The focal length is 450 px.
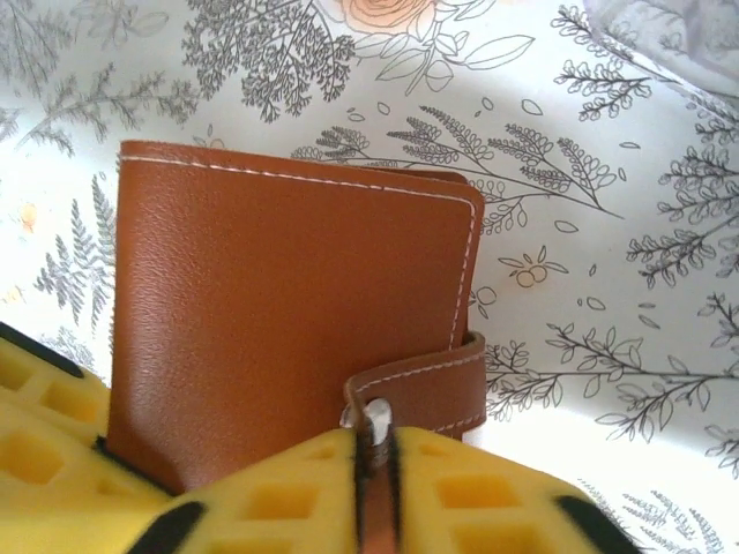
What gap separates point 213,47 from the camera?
0.180 m

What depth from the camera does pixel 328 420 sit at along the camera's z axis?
94 millimetres

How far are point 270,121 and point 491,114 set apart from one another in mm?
82

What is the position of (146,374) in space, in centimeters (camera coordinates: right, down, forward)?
(-4.2, 1.8, 8.3)

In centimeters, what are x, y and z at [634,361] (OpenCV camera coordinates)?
(7.3, 2.4, 12.4)

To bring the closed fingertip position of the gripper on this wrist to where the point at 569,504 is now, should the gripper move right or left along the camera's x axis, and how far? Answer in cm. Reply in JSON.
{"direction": "right", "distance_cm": 2.5}

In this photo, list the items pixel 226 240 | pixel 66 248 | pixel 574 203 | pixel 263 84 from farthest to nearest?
pixel 66 248
pixel 263 84
pixel 574 203
pixel 226 240

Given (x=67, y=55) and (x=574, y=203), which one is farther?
(x=67, y=55)

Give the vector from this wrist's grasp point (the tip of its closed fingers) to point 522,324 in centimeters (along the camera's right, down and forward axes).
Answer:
(4.4, -2.1, 4.3)

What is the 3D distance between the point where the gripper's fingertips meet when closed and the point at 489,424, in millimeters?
60

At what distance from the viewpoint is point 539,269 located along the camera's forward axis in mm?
134

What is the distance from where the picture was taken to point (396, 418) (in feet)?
0.310

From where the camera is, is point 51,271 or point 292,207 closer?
point 292,207

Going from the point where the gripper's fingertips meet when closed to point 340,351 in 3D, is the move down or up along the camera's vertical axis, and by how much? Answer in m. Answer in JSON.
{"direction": "up", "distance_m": 0.021}

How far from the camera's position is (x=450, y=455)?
0.075 metres

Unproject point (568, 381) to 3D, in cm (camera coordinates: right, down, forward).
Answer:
(5.7, 3.1, 13.1)

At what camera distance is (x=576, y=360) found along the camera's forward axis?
0.130m

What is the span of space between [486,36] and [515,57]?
12 millimetres

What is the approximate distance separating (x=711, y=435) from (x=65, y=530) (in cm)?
14.6

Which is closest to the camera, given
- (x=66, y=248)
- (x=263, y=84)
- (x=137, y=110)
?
(x=263, y=84)

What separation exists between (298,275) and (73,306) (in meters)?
0.187

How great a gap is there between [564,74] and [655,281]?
0.211 feet

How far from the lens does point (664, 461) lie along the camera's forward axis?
122 millimetres

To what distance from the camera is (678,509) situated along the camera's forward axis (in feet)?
0.397

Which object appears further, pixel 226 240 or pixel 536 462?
pixel 536 462

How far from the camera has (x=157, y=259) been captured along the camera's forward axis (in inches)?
3.12

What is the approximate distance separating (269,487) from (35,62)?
26.1cm
